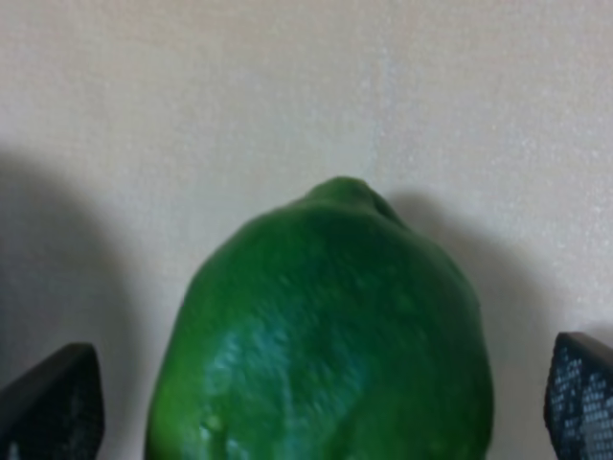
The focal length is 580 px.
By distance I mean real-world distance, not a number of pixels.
**Compute the norm of the vector from the spot at (468, 249) to the spot at (158, 93). Roughly is fine.**
Estimated: 9 cm.

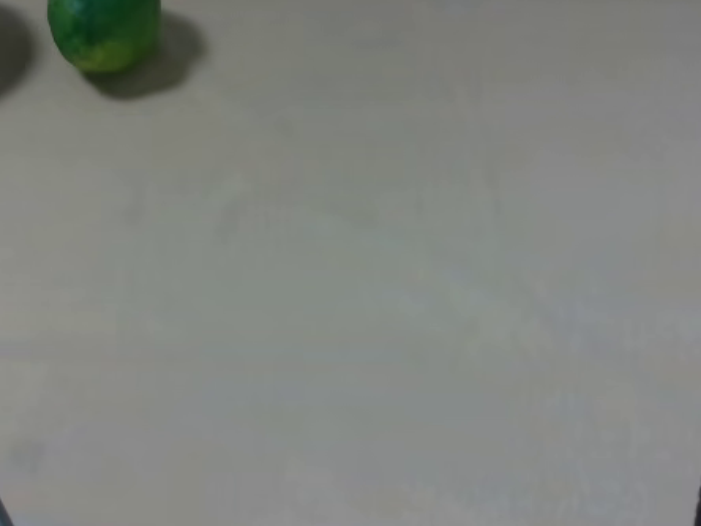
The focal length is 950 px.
**Compute the norm of the vector from the spot at (626, 253) to the spot at (46, 455). Roughly is fine.**
Estimated: 29 cm.

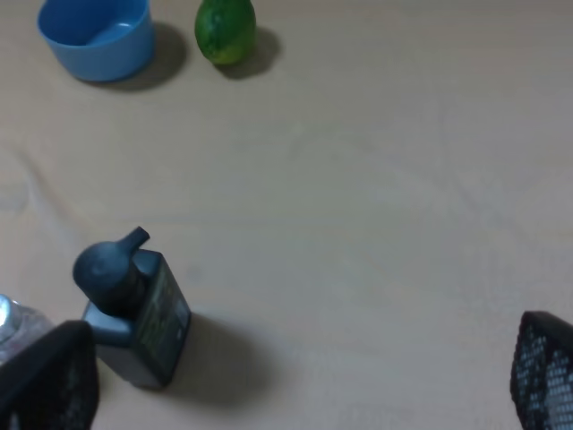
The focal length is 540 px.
**Compute the norm of the vector from the spot at (218, 62) to the spot at (193, 38). Roughly is fine.**
Estimated: 7 cm.

